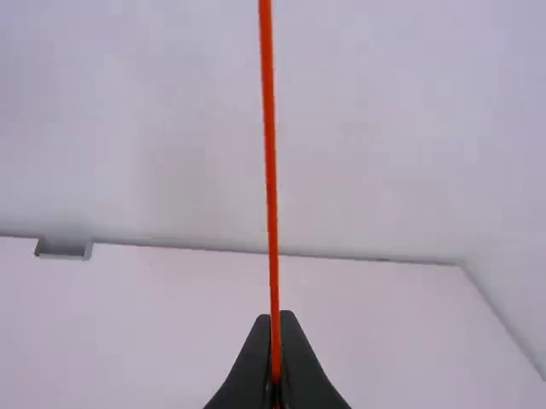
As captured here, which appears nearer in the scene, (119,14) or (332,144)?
(119,14)

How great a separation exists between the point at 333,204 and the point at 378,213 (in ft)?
0.34

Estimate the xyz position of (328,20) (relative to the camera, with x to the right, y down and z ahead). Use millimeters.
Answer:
(58, -203, 360)

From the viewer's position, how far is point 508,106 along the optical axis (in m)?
0.51

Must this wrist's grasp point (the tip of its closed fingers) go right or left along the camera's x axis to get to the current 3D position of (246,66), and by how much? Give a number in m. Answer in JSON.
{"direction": "left", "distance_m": 0.031}

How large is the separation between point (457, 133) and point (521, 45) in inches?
5.26

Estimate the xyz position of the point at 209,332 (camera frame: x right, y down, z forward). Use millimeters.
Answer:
(-85, 164, 438)

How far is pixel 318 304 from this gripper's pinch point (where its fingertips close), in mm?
466

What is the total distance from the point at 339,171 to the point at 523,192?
430 mm

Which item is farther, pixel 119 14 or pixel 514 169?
pixel 514 169

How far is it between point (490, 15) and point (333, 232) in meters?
0.38

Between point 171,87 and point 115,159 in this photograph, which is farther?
point 115,159

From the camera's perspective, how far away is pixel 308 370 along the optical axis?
62mm

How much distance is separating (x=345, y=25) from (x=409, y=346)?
0.48m

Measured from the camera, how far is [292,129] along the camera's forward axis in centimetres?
44.5

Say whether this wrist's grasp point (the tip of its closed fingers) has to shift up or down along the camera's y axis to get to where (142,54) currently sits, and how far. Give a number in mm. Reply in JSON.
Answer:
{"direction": "up", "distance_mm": 192}

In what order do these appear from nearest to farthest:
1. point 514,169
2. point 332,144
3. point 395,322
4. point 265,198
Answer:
1. point 332,144
2. point 265,198
3. point 395,322
4. point 514,169

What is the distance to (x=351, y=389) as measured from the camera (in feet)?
1.48

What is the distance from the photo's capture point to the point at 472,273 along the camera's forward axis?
759 millimetres

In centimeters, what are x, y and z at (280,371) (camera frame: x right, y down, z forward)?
(0.1, 3.3, 6.7)

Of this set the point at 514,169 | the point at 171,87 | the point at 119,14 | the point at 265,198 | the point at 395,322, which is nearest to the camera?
the point at 119,14

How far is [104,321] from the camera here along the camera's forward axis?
1.313ft

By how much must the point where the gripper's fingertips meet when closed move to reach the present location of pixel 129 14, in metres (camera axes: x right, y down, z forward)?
(-0.138, -0.219, 0.219)

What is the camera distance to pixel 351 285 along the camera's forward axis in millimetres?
599

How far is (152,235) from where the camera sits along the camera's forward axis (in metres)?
0.51

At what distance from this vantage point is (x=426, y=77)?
43.7cm

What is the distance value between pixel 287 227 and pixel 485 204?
421 millimetres
